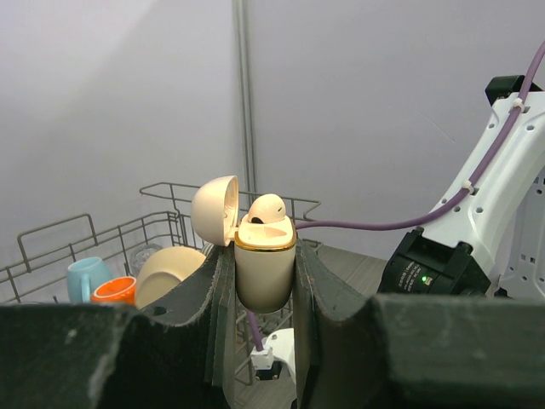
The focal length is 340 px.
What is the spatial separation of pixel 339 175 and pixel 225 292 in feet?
2.82

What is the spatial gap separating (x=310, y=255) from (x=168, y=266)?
1.210 ft

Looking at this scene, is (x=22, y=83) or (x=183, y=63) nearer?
(x=22, y=83)

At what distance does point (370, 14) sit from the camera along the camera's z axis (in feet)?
2.54

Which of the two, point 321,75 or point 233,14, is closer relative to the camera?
point 321,75

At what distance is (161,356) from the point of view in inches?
1.97

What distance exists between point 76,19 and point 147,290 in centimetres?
54.6

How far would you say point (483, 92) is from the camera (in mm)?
681

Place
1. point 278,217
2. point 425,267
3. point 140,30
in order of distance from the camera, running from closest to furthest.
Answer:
point 278,217, point 425,267, point 140,30

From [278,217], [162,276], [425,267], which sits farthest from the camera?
[162,276]

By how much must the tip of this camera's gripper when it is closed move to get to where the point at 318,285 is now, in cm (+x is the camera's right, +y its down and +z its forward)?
(1.6, 0.3, -5.7)

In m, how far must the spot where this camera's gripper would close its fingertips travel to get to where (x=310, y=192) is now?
0.85

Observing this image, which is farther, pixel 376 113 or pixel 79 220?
pixel 376 113

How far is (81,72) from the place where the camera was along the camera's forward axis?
656 mm

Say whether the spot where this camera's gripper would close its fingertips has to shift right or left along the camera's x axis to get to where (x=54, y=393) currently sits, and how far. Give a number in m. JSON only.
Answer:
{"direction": "left", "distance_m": 0.016}

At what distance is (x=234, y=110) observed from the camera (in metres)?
1.01

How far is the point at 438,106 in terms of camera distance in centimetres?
73.5

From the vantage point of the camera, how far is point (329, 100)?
88.7 cm

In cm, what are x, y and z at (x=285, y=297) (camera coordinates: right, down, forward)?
(0.5, 3.3, 12.3)

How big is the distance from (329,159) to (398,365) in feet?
3.02

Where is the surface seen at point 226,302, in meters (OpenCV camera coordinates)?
(-0.013, 0.027, 0.094)

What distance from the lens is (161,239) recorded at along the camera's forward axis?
84.1 cm

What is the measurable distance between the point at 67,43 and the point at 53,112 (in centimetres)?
13.6

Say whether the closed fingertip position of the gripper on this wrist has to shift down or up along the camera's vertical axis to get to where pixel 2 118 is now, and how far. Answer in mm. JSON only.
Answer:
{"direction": "up", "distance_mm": 169}

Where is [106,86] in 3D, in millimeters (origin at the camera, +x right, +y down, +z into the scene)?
(-351, -253, 698)

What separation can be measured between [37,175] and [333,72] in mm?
707

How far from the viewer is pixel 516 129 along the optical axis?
30.7cm
